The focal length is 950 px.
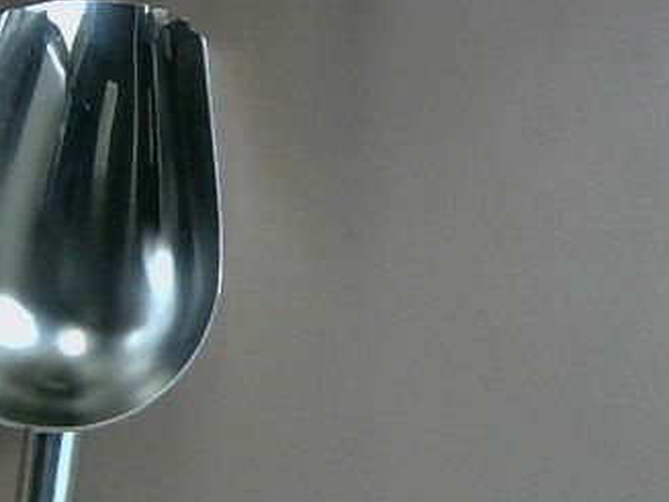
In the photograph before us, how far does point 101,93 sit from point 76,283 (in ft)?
0.217

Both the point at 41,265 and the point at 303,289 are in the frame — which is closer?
the point at 41,265

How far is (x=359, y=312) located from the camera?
0.354 meters

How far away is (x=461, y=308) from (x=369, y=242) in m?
0.042

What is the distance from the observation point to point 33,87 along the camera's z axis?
32.8cm

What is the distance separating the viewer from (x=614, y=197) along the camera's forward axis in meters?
0.352

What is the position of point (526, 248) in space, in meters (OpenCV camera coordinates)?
(0.072, -0.001, 0.353)

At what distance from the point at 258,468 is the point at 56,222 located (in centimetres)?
11.6

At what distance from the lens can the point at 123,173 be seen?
0.332m

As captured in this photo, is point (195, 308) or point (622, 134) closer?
point (195, 308)

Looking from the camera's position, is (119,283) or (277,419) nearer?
(119,283)

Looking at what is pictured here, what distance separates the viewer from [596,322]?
0.356 m

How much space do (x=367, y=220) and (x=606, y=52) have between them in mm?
110

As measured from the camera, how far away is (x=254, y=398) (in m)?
0.356

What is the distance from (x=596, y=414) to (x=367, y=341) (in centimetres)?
9.2

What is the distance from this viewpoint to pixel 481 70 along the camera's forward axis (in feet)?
1.136

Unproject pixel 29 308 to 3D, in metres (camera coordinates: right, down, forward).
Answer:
(-0.102, 0.019, 0.329)

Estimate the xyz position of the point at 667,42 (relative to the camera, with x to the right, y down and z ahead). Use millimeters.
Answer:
(126, -79, 346)

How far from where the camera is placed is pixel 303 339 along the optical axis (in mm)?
354

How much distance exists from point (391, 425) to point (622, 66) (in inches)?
6.30

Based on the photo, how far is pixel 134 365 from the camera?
32.5cm
